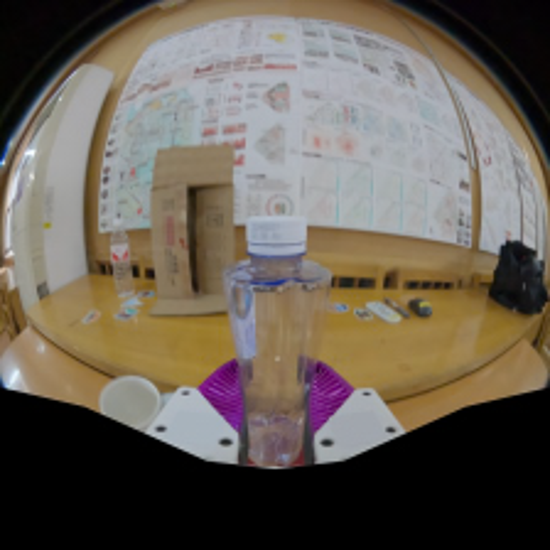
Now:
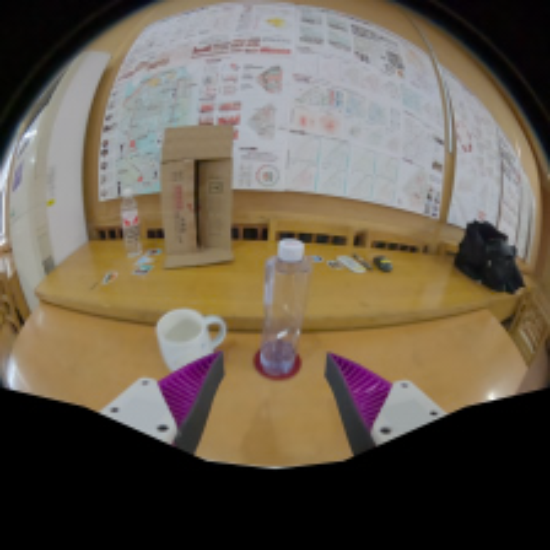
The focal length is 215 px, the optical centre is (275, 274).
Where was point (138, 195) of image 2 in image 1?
[137, 229]
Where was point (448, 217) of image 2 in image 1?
[480, 243]
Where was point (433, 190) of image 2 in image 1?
[463, 214]
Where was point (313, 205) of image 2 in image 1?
[334, 241]
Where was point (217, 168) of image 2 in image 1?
[216, 196]
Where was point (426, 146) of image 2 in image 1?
[450, 163]
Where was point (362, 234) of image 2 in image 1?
[392, 274]
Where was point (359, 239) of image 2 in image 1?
[389, 280]
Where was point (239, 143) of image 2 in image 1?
[245, 170]
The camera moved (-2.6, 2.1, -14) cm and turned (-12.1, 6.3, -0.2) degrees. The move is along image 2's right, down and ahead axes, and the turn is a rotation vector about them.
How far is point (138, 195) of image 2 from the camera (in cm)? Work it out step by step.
Same point in image 1: (137, 229)
Lens distortion: too large to triangulate
Depth by eye: about 72.1 cm
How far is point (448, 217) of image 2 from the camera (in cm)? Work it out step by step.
Same point in image 1: (480, 243)
Lens distortion: too large to triangulate
Depth by eye: about 85.1 cm
